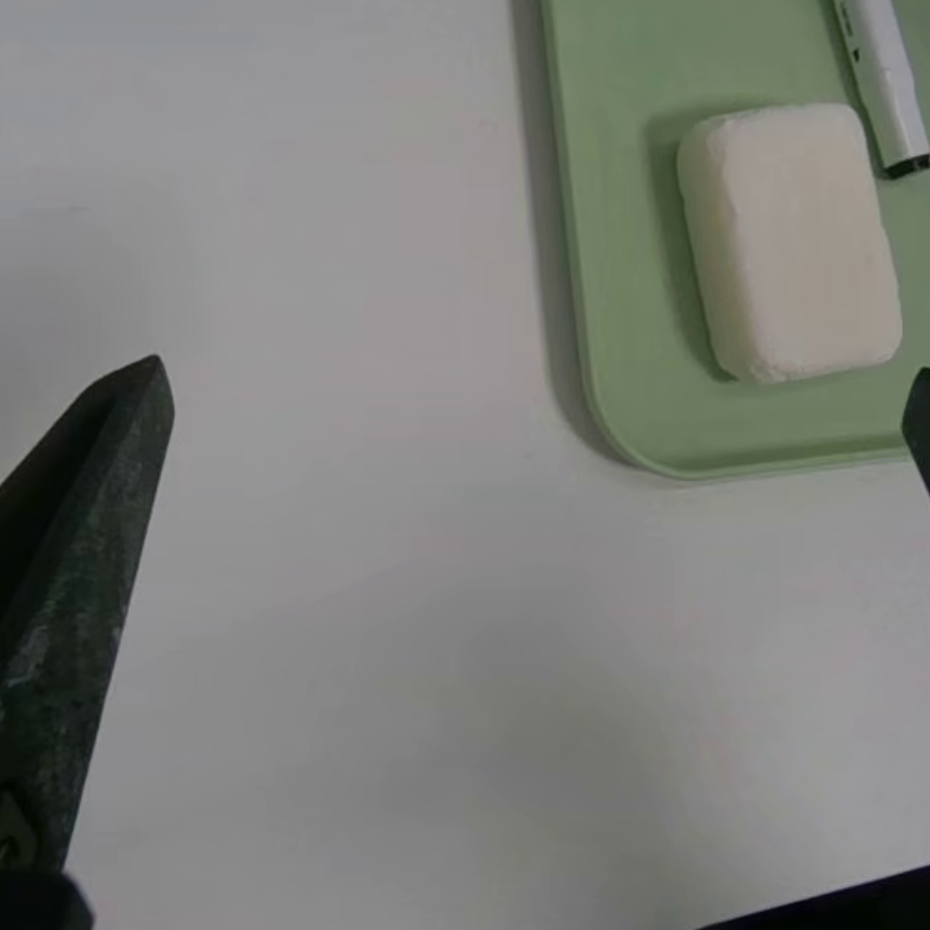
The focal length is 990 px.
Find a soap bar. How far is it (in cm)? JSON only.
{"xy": [777, 186], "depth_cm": 30.6}
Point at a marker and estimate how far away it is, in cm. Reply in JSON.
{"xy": [880, 94], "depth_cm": 33.8}
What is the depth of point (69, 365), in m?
0.27
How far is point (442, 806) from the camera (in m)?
0.29
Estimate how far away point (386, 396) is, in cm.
29.5
